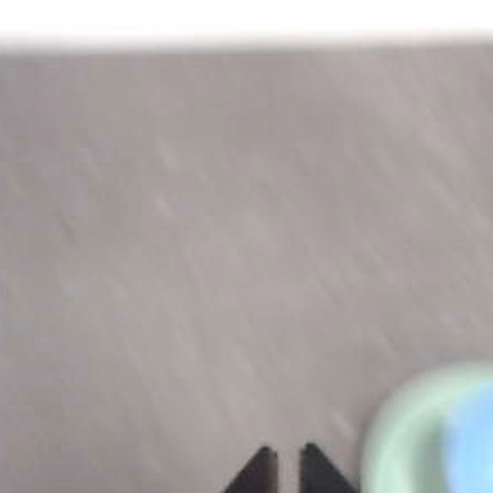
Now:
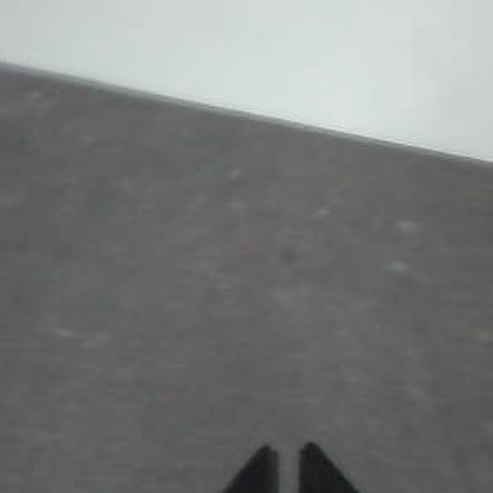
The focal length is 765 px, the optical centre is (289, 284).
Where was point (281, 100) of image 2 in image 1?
[29, 36]
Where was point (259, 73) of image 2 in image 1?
out of view
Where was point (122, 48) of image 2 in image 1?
out of view
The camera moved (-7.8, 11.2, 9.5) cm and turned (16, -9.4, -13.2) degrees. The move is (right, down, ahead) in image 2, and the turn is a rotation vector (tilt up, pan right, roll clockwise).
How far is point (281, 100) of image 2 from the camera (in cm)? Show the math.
In image 1: (29, 36)
Lens distortion: small
Corrected for the turn = (29, 36) rotated by (-16, 9.4, 13.2) degrees = (206, 227)
Disparity in y = 227 - 100 = 127 px
Pixels from centre = 227 - 284 = -57 px
Depth = (focal length * move down - pixels from centre * move ahead) / disparity = (765 * 11.2 - (-57) * 9.5) / 127 = (8568 - (-541.5)) / 127 = 9109.5 / 127 = 71.7 cm
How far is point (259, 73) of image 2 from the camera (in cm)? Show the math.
In image 1: out of view, so can't triangulate
Depth: about 69.8 cm
